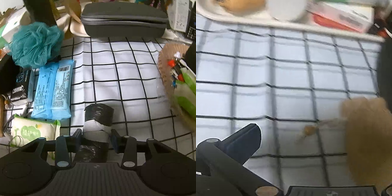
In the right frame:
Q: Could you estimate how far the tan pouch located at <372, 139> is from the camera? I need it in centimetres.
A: 24.0 cm
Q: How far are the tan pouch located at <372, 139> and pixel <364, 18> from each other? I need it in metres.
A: 0.191 m
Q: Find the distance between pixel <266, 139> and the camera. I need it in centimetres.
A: 21.6 cm
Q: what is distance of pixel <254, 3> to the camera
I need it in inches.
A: 10.7 in
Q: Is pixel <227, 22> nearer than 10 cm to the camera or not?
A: No
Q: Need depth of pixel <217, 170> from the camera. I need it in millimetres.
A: 79 mm
